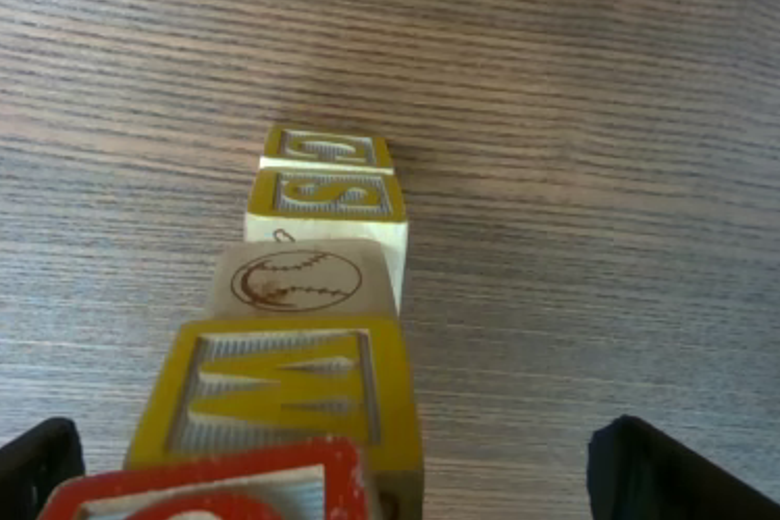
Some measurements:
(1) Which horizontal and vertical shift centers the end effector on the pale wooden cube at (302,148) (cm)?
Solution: Adjust 1.0 cm to the left and 1.6 cm up.
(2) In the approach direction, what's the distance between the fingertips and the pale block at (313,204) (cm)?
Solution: Approximately 4.5 cm.
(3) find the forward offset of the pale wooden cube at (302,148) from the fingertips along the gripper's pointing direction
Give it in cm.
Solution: 7.9 cm more.
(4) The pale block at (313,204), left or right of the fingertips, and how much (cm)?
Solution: 0.6 cm to the left, more or less.
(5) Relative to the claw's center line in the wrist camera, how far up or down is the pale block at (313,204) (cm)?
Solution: Move 1.8 cm up.
